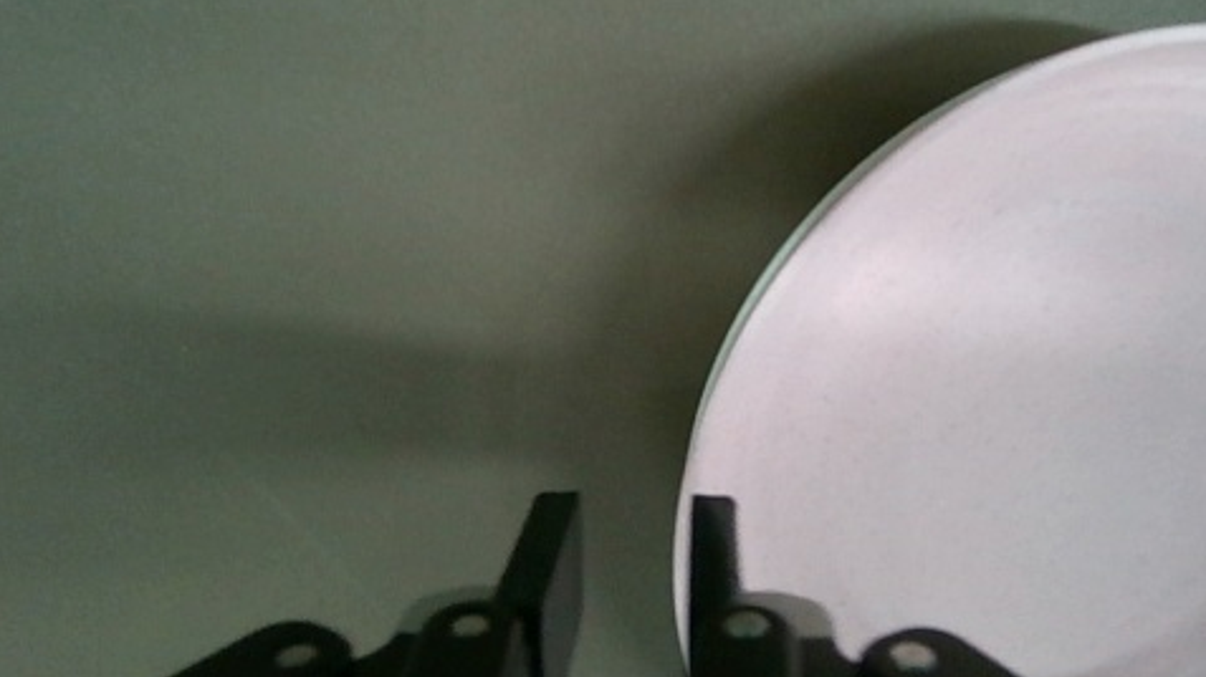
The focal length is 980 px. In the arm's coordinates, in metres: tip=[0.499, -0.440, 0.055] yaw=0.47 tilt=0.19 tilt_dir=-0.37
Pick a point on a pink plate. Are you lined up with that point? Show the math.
Pink plate: at (1108, 390)
Spot straight below the gripper: (613, 442)
Gap right in the image: about 0.109 m
Gap up in the image: about 0.011 m
Image right, in the arm's axes = (cos(yaw), sin(yaw)) = (cos(0.47), sin(0.47)) = (0.892, 0.453)
Image up, in the arm's axes = (-sin(yaw), cos(yaw)) = (-0.453, 0.892)
Move = gap right * image right + gap up * image up = 0.109 * (0.892, 0.453) + 0.011 * (-0.453, 0.892) = (0.092, 0.059) m
Goal = tip + move = (0.499, -0.440) + (0.092, 0.059) = (0.591, -0.381) m
Distance to move = sqrt(0.092^2 + 0.059^2) = 0.109 m
Lined up (within 0.02 m)? 0.109 >= 0.02, so no
